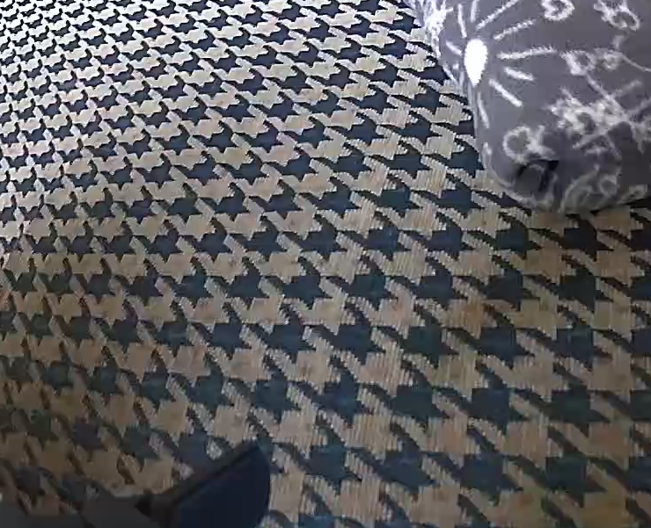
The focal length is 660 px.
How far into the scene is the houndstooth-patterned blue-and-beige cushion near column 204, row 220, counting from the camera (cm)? 28.4cm
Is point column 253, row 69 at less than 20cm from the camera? no
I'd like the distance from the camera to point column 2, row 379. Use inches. 10.3in
